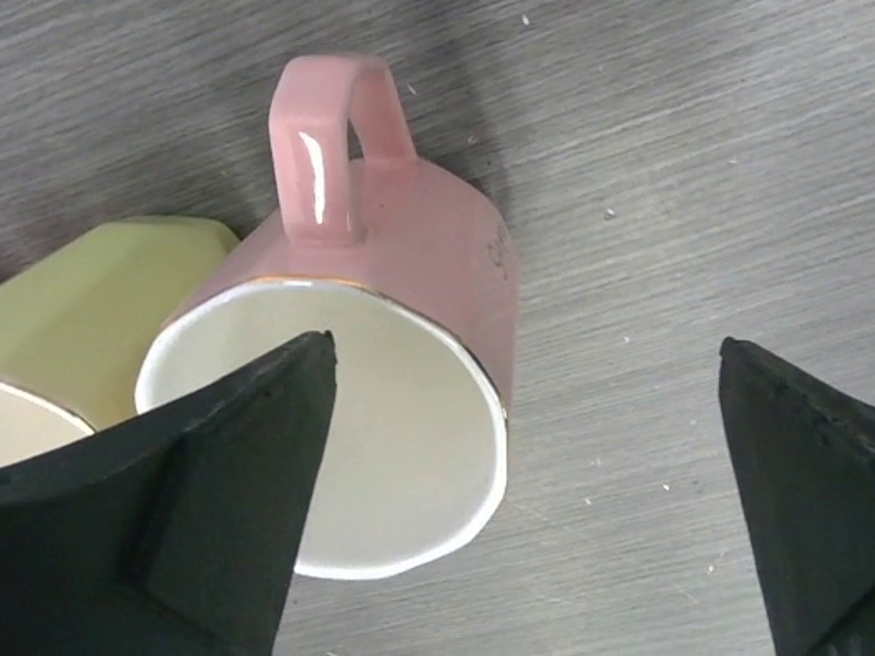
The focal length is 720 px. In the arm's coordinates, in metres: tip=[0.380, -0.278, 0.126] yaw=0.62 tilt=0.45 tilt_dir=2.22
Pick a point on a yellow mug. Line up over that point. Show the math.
Yellow mug: at (7, 382)
Spot straight below the gripper: (534, 185)
Gap right in the picture ≈ -0.112 m
Gap up in the picture ≈ -0.009 m
Picture right, in the arm's axes = (cos(yaw), sin(yaw)) = (cos(0.62), sin(0.62)) = (0.814, 0.581)
Picture up, in the arm's axes = (-sin(yaw), cos(yaw)) = (-0.581, 0.814)
Move = gap right × picture right + gap up × picture up = -0.112 × (0.814, 0.581) + (-0.009) × (-0.581, 0.814) = (-0.086, -0.072) m
Goal = tip + move = (0.380, -0.278) + (-0.086, -0.072) = (0.294, -0.350) m
Distance to move = √((-0.086)² + (-0.072)²) = 0.112 m
Lined up before moving (within 0.02 m)? 0.112 ≥ 0.02, so no
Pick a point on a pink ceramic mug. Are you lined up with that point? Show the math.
Pink ceramic mug: at (379, 261)
Spot straight below the gripper: (534, 185)
Gap right in the picture ≈ -0.031 m
Gap up in the picture ≈ 0.016 m (as if seen from straight overhead; perspective puts the point's pixel below the landing spot)
Picture right, in the arm's axes = (cos(yaw), sin(yaw)) = (cos(0.62), sin(0.62)) = (0.814, 0.581)
Picture up, in the arm's axes = (-sin(yaw), cos(yaw)) = (-0.581, 0.814)
Move = gap right × picture right + gap up × picture up = -0.031 × (0.814, 0.581) + 0.016 × (-0.581, 0.814) = (-0.035, -0.005) m
Goal = tip + move = (0.380, -0.278) + (-0.035, -0.005) = (0.345, -0.283) m
Distance to move = √((-0.035)² + (-0.005)²) = 0.035 m
Lined up (within 0.02 m)? 0.035 ≥ 0.02, so no
